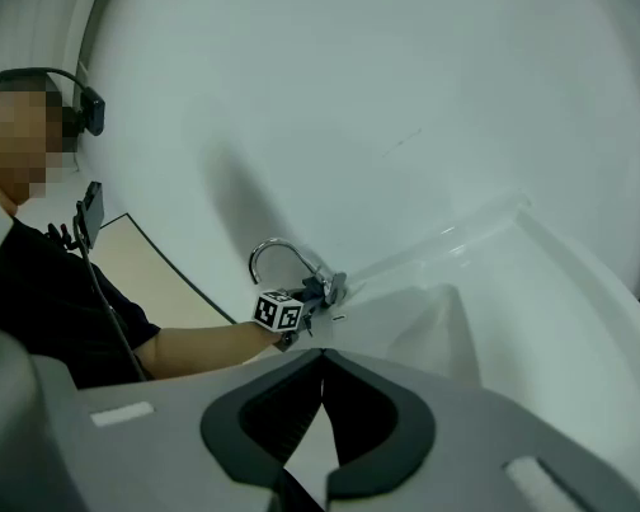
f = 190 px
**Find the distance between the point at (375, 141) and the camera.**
0.350 m.

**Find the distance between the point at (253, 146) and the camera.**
0.443 m.

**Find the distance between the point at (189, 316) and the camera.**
0.924 m.

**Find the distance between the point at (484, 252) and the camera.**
0.311 m.

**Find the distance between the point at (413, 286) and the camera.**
0.376 m.

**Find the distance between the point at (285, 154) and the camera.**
0.430 m.

